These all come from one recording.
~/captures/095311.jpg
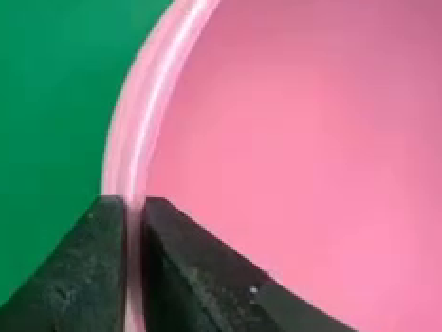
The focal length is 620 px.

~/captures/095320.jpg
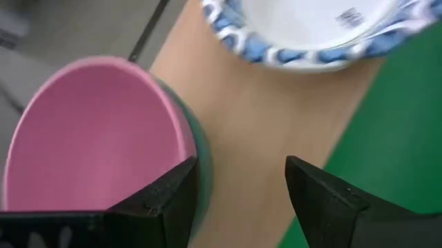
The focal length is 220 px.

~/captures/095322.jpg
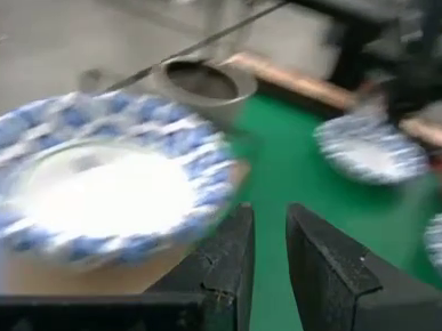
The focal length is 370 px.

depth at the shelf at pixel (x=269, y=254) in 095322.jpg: 47.9 cm
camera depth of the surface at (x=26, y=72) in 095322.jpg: 224.0 cm
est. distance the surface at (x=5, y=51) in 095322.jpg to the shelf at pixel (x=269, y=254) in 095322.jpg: 251.9 cm
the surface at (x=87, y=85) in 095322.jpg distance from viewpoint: 226.5 cm
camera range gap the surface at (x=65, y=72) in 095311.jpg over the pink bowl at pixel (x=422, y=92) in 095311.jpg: 7.5 cm
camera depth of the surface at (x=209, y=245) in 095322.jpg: 7.8 cm
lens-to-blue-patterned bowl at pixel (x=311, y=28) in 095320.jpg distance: 18.5 cm
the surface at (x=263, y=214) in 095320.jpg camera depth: 18.3 cm
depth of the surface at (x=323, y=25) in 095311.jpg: 16.7 cm
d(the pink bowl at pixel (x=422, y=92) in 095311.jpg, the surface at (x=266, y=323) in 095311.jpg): 13.6 cm
